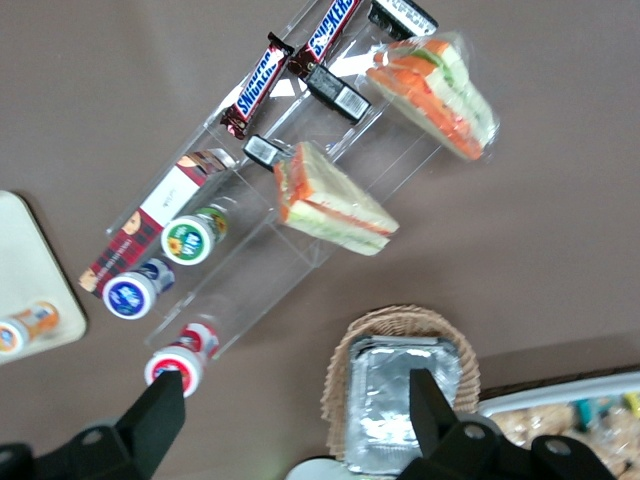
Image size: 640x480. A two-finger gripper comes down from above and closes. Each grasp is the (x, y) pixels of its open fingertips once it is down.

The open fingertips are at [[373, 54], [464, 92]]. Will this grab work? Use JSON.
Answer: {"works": false, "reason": "slips"}

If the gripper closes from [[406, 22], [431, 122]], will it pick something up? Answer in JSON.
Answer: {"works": false, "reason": "slips"}

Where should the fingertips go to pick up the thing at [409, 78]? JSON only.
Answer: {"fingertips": [[391, 109], [467, 39]]}

